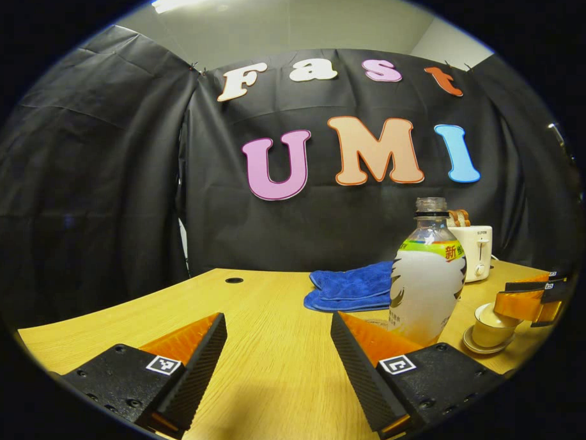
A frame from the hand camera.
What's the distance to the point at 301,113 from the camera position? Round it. about 77 centimeters
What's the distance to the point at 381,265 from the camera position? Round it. about 57 centimeters
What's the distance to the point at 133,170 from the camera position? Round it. about 60 centimeters
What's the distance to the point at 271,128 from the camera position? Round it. about 80 centimeters
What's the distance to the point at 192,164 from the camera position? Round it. about 73 centimeters
